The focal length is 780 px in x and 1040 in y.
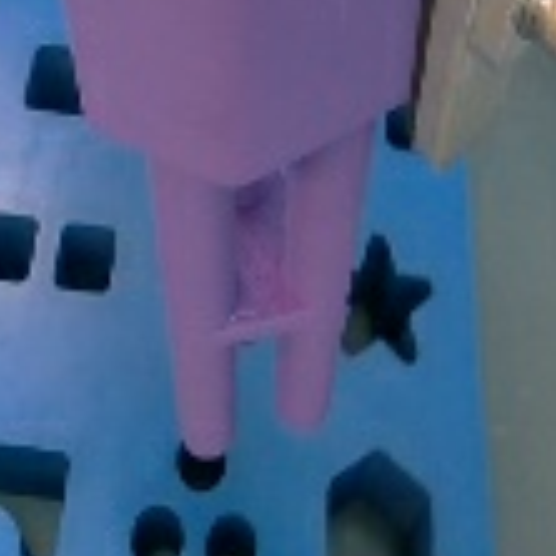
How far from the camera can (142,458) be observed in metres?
0.298

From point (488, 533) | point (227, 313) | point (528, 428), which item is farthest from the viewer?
point (528, 428)

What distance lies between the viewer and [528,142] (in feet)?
1.406

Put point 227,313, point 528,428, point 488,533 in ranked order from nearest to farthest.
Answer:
point 227,313 < point 488,533 < point 528,428

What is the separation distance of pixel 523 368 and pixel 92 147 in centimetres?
21.7

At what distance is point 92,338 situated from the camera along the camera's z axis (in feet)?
1.023

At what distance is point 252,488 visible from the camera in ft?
0.977

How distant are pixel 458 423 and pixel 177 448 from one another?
10.9 centimetres

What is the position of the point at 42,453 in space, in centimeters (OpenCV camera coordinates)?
(-8.7, 4.8, 29.8)

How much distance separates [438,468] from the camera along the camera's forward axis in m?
0.307

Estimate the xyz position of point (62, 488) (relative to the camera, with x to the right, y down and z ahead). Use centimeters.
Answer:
(-8.5, 6.1, 32.0)

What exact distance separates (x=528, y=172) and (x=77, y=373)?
9.91 inches

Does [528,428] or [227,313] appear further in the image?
[528,428]

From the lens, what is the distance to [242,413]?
0.307m

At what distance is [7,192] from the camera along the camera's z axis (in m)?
0.330

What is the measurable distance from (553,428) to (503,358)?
0.106 ft

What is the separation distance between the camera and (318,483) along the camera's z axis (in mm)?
301

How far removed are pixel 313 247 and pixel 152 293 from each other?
0.523 feet

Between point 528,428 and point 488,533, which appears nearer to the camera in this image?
point 488,533

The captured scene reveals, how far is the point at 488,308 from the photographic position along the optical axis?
390 mm

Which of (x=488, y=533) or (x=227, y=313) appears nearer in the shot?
(x=227, y=313)

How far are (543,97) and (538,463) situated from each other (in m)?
0.163

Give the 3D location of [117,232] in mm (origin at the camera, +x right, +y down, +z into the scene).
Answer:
(-67, -15, 329)
